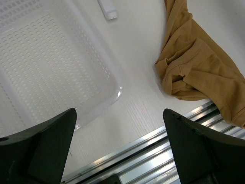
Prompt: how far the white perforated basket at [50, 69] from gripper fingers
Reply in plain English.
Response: The straight-line distance between the gripper tips and the white perforated basket at [50, 69] is 0.295 meters.

